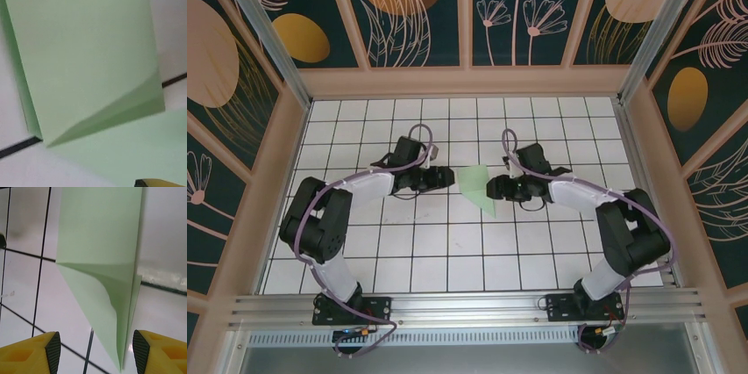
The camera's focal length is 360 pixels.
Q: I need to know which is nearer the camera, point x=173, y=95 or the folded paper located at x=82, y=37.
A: folded paper located at x=82, y=37
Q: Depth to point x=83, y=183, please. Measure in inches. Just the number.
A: 7.2
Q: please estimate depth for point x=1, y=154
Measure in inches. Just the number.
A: 5.8
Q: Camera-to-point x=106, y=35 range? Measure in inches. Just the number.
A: 7.4
